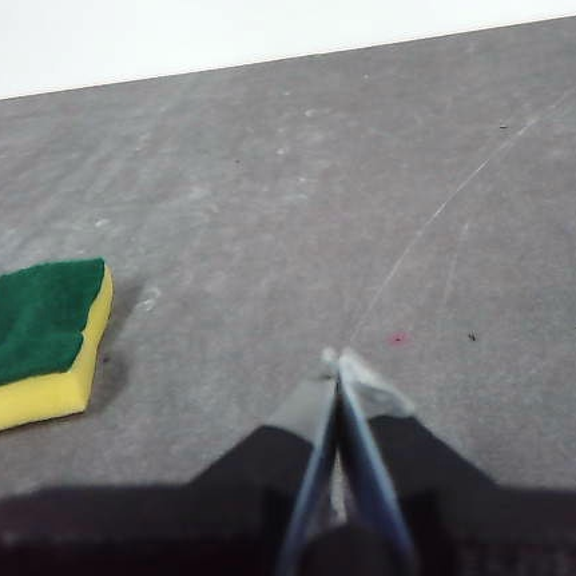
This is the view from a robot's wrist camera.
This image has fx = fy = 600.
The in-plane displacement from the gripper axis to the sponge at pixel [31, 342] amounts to 14.8 cm left and 7.4 cm down.
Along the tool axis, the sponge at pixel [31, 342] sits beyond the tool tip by 14.2 cm.
